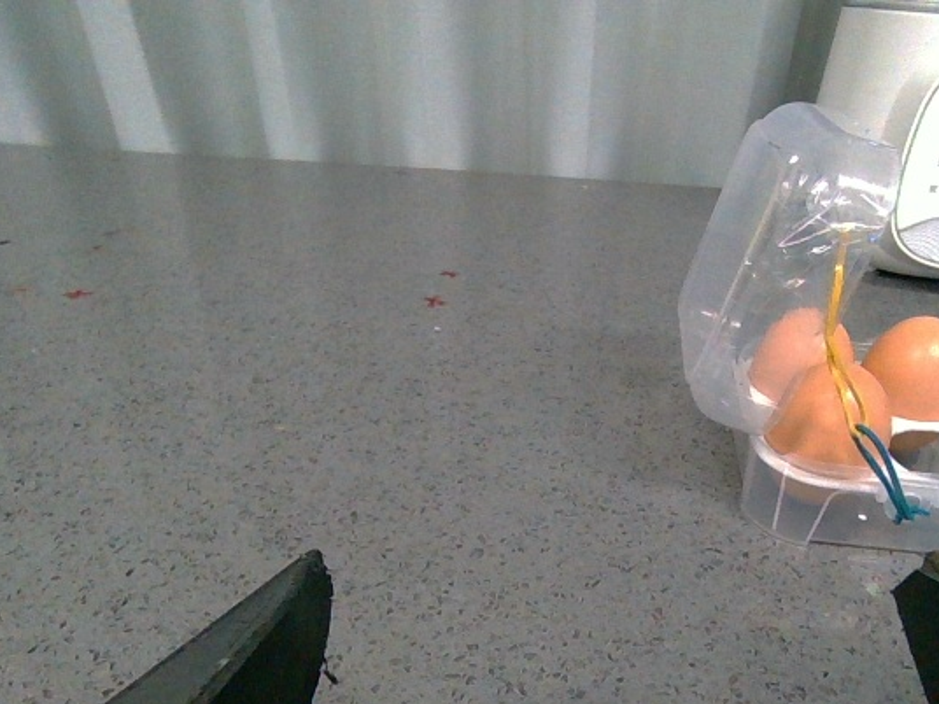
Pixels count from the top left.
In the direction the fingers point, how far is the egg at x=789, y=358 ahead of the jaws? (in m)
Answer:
0.141 meters from the fingertips.
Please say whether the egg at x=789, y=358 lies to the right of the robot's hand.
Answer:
yep
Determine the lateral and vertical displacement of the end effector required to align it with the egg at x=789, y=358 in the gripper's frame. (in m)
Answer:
Move the gripper 0.072 meters right and 0.028 meters down.
